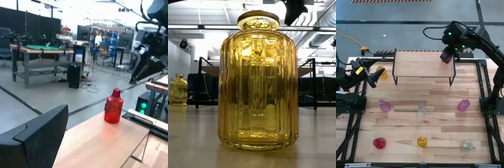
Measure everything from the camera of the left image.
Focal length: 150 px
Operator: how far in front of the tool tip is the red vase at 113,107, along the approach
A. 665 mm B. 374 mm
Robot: B
